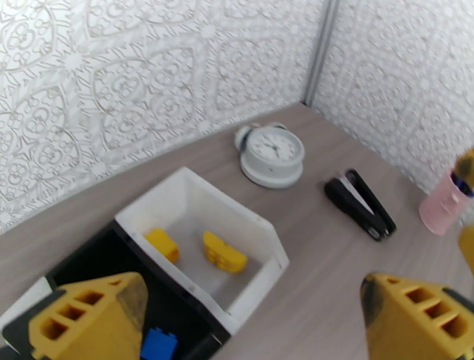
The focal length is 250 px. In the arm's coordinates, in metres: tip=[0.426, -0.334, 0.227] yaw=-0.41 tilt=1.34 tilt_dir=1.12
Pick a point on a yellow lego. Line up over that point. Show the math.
Yellow lego: pixel (221, 254)
Spot straight below the gripper: (224, 350)
Offset right in the picture: about -0.010 m
Offset up in the picture: about 0.119 m
Picture right, in the arm's axes = (cos(yaw), sin(yaw)) = (cos(-0.41), sin(-0.41)) = (0.917, -0.399)
Picture up, in the arm's axes = (-sin(yaw), cos(yaw)) = (0.399, 0.917)
Move = offset right * picture right + offset up * picture up = -0.010 * (0.917, -0.399) + 0.119 * (0.399, 0.917) = (0.038, 0.113) m
Target = tip + move = (0.426, -0.334) + (0.038, 0.113) = (0.464, -0.221) m
Distance to move = sqrt(0.038^2 + 0.113^2) = 0.119 m
Lined up to begin with (within 0.02 m)? 0.119 >= 0.02, so no
